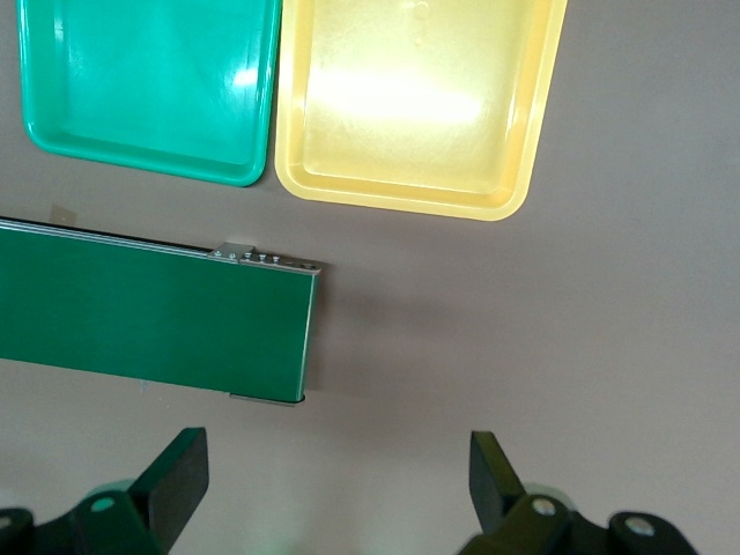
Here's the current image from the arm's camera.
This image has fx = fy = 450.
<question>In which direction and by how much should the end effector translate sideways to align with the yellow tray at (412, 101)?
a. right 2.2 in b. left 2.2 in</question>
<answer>a</answer>
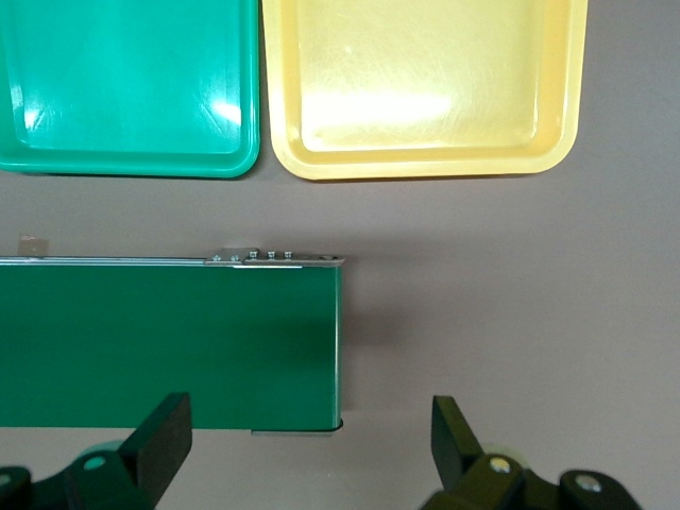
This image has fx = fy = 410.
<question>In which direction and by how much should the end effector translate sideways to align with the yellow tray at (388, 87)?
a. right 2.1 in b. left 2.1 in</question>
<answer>a</answer>
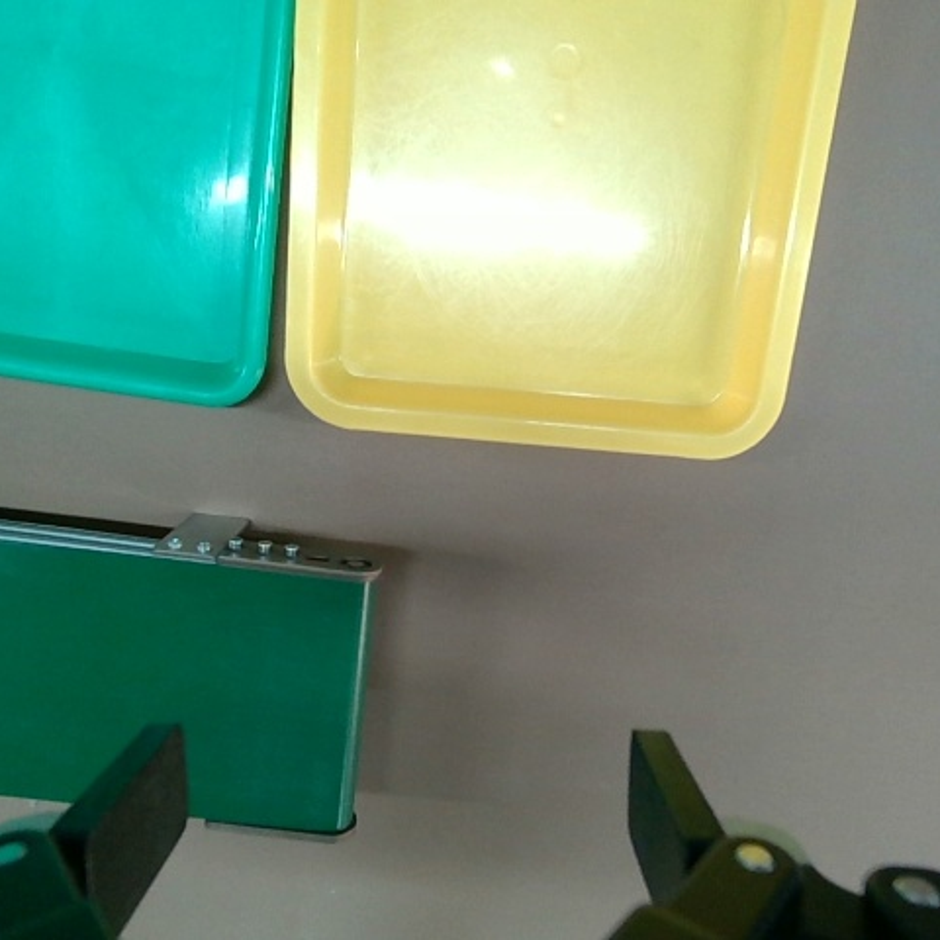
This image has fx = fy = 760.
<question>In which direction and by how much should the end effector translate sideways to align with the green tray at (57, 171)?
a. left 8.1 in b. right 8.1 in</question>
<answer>a</answer>
